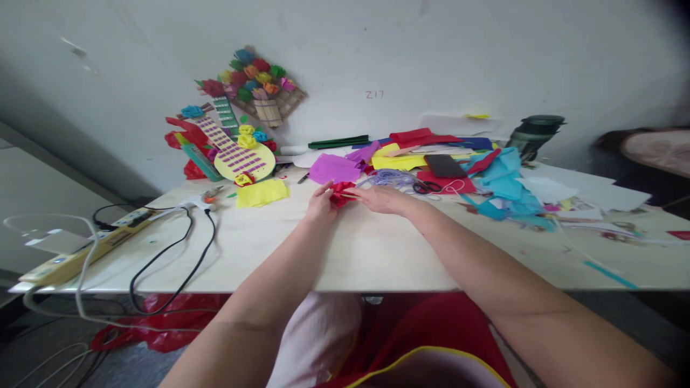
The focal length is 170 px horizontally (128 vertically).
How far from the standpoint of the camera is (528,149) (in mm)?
470

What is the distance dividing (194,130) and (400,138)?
0.708 metres

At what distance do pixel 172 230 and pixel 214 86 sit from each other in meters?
0.587

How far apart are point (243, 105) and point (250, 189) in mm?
460

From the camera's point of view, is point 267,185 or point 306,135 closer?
point 267,185

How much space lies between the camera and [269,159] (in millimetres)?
581

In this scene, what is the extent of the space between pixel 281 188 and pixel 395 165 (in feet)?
1.220

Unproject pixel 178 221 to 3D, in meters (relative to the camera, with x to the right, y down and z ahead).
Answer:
(-0.410, 0.098, 0.431)

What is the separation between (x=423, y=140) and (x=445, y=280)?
1.878 feet

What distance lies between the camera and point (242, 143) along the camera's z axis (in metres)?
0.549

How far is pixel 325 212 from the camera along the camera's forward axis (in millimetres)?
333

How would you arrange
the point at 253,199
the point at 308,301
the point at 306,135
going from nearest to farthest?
the point at 308,301 < the point at 253,199 < the point at 306,135

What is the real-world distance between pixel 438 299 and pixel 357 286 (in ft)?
0.561

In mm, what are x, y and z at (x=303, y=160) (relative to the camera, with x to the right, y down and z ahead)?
(-136, -162, 650)

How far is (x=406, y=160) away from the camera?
1.834 ft

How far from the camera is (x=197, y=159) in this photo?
53.5cm

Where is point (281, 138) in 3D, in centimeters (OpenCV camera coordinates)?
(-25.8, -32.1, 75.6)

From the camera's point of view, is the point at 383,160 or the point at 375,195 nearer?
the point at 375,195

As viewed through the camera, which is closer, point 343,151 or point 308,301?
point 308,301

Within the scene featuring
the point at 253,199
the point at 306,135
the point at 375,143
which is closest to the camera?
the point at 253,199

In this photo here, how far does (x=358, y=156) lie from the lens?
0.569m

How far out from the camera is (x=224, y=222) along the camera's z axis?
403 millimetres

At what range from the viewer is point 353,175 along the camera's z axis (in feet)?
1.740
